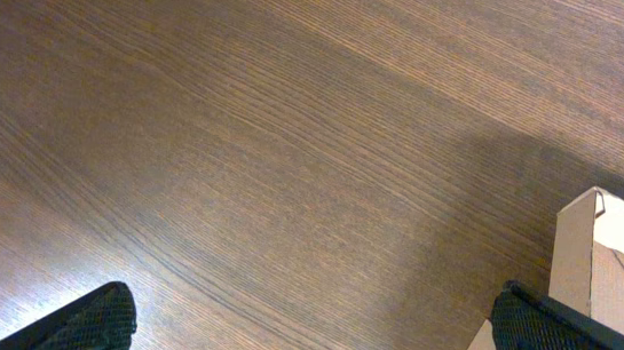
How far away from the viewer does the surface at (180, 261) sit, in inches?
~14.3 in.
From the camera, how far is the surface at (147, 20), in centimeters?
~38.4 cm.
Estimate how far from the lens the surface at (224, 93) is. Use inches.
~14.5 in.
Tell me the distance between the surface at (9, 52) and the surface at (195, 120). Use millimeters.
~230 mm.
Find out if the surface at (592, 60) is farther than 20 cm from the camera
Yes.
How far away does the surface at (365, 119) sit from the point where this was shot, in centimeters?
~34.6 cm.
